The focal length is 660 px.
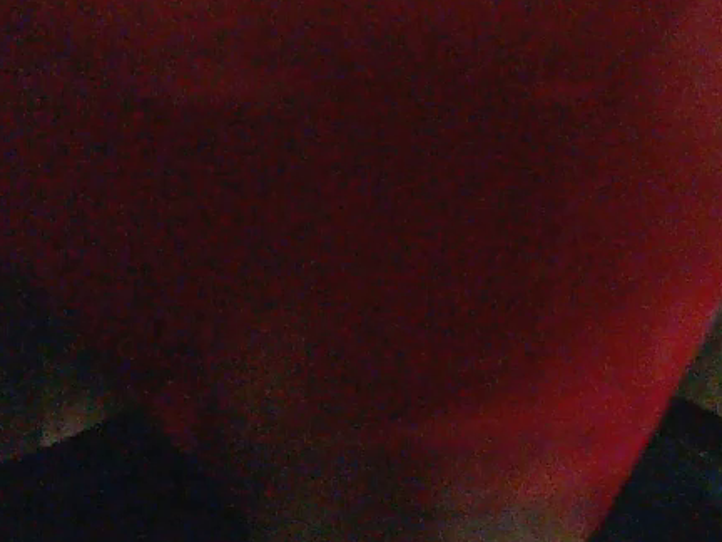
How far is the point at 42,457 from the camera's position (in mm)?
78

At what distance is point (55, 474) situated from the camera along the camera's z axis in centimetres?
6.9

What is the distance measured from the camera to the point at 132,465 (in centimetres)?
7.8

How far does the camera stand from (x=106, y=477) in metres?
0.07

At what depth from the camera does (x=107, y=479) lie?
72mm
